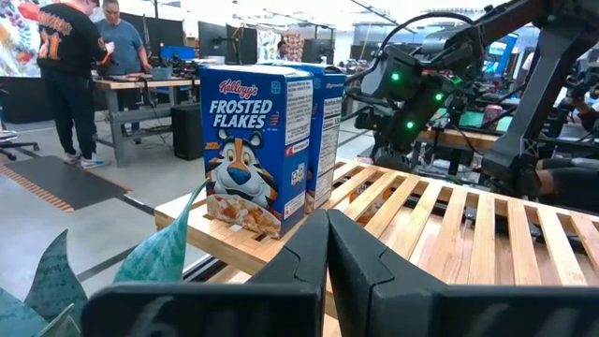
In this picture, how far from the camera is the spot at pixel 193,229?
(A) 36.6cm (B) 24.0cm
B
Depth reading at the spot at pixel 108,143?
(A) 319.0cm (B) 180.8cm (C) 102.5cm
A
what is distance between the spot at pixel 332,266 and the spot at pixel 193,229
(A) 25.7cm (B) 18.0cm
B
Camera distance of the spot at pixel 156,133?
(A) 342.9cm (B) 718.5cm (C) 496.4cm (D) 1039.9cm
A
